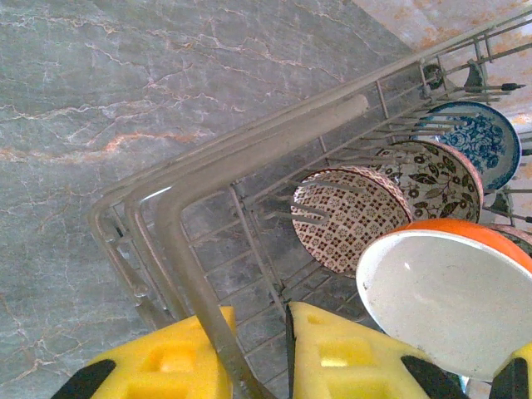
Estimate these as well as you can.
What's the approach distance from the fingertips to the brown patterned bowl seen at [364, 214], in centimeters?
The approach-axis offset between the TCP and the brown patterned bowl seen at [364, 214] is 19.3 centimeters.

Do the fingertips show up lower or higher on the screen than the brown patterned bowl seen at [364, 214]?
In the picture, the fingertips appear lower than the brown patterned bowl seen at [364, 214].

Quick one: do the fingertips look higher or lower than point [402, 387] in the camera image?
In the camera image, the fingertips appear higher than point [402, 387].

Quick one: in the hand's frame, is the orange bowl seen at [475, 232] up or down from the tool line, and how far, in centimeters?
In gripper coordinates, the vertical correction needed to align with the orange bowl seen at [475, 232] is 2.2 centimeters down.

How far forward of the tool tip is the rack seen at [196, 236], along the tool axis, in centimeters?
Looking down the gripper's axis, the fingertips are behind the rack seen at [196, 236] by 19.8 centimeters.

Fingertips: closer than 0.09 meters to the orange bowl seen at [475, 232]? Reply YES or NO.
NO

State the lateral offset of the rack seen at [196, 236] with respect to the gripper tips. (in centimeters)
For the fingers to line up with the rack seen at [196, 236], the hand should shift 6.7 centimeters left.

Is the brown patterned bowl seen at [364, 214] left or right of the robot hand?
To line up with the brown patterned bowl seen at [364, 214], the gripper must shift right.

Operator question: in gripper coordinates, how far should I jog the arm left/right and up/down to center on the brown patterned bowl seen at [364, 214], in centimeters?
Aligning the claw with the brown patterned bowl seen at [364, 214] in the end effector's frame takes 8.9 centimeters right and 6.8 centimeters down.

